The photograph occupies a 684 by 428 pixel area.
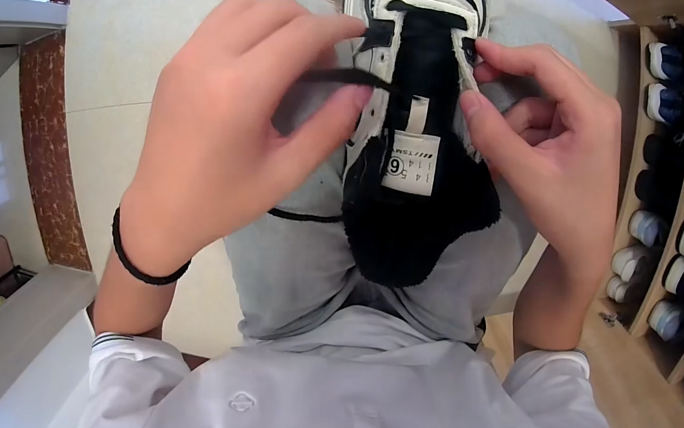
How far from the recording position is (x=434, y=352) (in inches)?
13.88

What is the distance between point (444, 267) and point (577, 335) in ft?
0.547

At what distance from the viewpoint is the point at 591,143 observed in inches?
4.70

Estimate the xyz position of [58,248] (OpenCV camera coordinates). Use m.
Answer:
(-1.018, 0.135, 0.878)

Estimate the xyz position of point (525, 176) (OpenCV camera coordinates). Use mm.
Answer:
(91, -18, 147)

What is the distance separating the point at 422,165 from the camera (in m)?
0.207

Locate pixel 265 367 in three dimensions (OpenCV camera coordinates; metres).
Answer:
(-0.067, 0.138, 0.272)

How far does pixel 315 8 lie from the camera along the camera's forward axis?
178 mm

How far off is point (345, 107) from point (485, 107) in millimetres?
72

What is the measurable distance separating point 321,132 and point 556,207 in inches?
4.82

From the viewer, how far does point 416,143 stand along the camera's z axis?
0.204 metres

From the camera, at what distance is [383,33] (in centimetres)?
16.0

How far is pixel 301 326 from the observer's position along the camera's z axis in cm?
36.1

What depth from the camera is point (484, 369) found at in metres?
0.288

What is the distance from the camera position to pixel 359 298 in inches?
15.63

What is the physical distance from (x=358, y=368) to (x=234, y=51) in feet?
0.912
